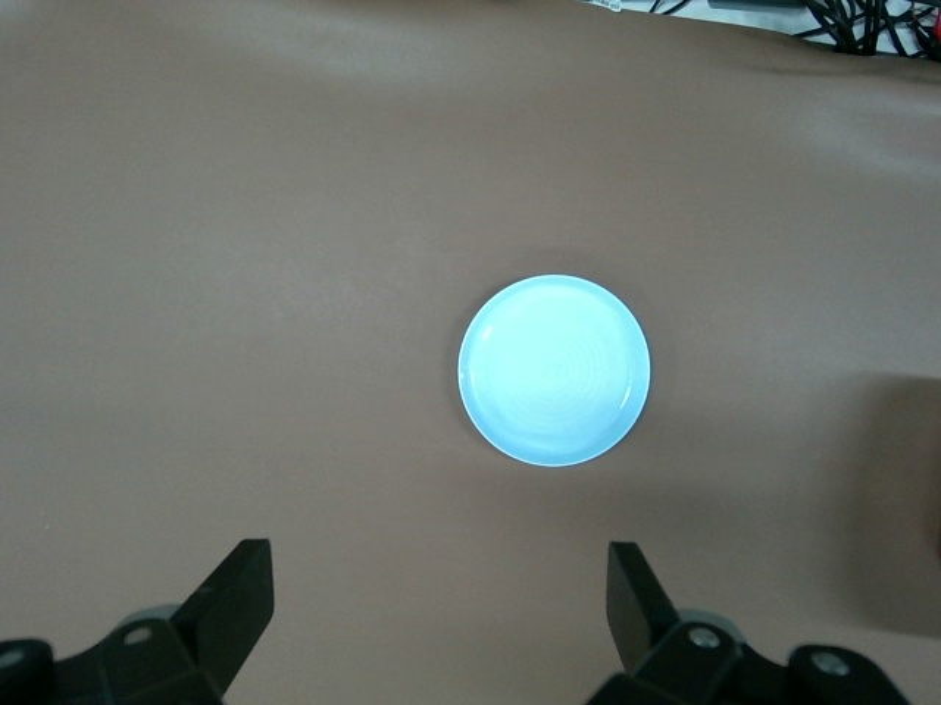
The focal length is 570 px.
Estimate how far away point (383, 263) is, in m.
0.572
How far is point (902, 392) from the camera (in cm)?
56.5
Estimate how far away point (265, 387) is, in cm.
57.5
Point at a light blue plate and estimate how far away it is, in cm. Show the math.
Position in the image: (553, 363)
Opposite edges: (554, 275), (554, 466)
Apparent size = 466 - 275 = 191 px
Real size ~ 18.6 cm
Distance = focal length * real size / apparent size = 570 * 18.6 / 191 = 55.5 cm
